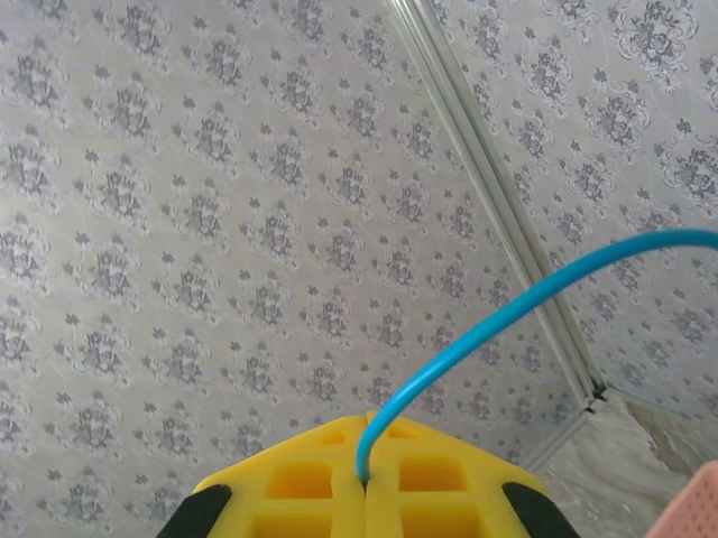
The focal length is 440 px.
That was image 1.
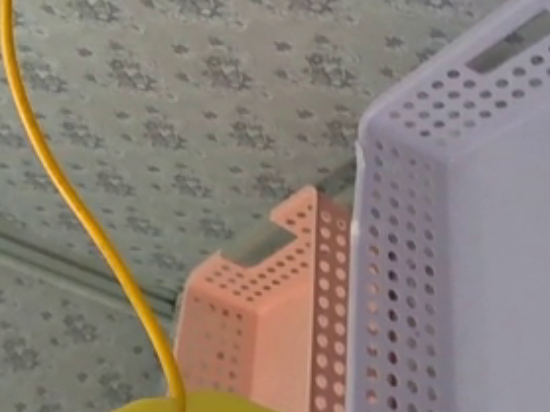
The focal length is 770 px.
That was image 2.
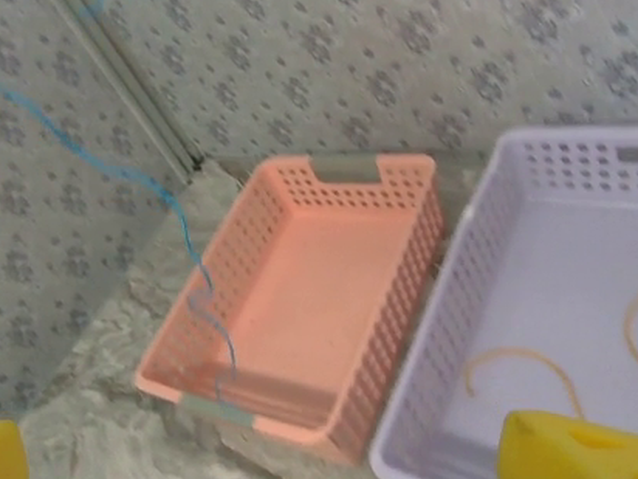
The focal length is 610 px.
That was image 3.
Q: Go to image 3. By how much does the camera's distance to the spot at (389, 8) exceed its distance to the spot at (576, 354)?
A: 8.5 cm.
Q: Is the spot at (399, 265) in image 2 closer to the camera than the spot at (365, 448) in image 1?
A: No.
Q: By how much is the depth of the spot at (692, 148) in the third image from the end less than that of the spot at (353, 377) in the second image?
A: 10.9 cm.
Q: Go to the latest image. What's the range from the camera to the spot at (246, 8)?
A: 65.9 cm.
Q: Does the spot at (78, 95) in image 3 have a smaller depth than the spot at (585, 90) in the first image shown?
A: No.
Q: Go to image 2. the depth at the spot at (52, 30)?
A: 63.0 cm.
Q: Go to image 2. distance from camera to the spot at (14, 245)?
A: 93.9 cm.
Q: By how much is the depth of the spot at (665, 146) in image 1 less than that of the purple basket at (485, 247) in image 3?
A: 14.4 cm.
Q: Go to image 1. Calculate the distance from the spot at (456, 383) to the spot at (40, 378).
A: 52.0 cm.
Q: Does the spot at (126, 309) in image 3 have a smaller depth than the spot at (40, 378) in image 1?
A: No.
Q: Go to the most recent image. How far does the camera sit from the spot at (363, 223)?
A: 67.8 cm.
